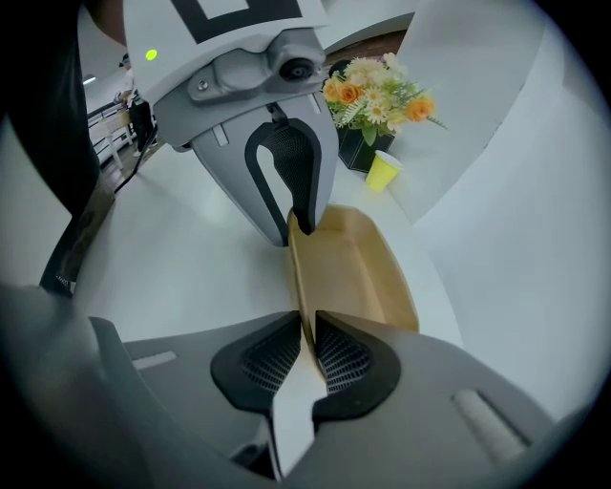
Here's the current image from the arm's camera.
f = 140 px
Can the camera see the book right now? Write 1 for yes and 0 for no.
0
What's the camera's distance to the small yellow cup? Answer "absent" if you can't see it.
Its depth is about 27.5cm.
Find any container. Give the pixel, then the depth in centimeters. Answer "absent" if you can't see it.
column 358, row 271, 17.4cm
